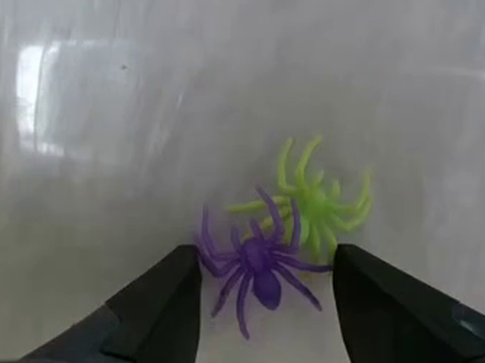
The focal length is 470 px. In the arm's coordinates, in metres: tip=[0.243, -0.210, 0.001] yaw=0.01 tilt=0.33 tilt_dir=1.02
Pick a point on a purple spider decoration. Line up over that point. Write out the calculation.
Purple spider decoration: pixel (254, 258)
Going straight down, the gripper lands at: (264, 267)
Error right in the image ≈ -0.004 m
Error up in the image ≈ 0.003 m
Image right, in the arm's axes = (cos(yaw), sin(yaw)) = (cos(0.01), sin(0.01)) = (1.000, 0.010)
Image up, in the arm's axes = (-sin(yaw), cos(yaw)) = (-0.010, 1.000)
Move = error right × image right + error up × image up = -0.004 × (1.000, 0.010) + 0.003 × (-0.010, 1.000) = (-0.004, 0.003) m
Target = tip + move = (0.243, -0.210) + (-0.004, 0.003) = (0.239, -0.207) m
Length of the move = √((-0.004)² + 0.003²) = 0.005 m
Lined up to begin with (within 0.02 m)? 0.005 < 0.02, so yes
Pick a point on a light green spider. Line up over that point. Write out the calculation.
Light green spider: pixel (314, 197)
Going straight down, the gripper lands at: (264, 267)
Error right in the image ≈ 0.010 m
Error up in the image ≈ 0.017 m
Image right, in the arm's axes = (cos(yaw), sin(yaw)) = (cos(0.01), sin(0.01)) = (1.000, 0.010)
Image up, in the arm's axes = (-sin(yaw), cos(yaw)) = (-0.010, 1.000)
Move = error right × image right + error up × image up = 0.010 × (1.000, 0.010) + 0.017 × (-0.010, 1.000) = (0.010, 0.017) m
Target = tip + move = (0.243, -0.210) + (0.010, 0.017) = (0.253, -0.193) m
Length of the move = √(0.010² + 0.017²) = 0.01972 m
Lined up to begin with (within 0.02 m)? 0.01972 < 0.02, so yes
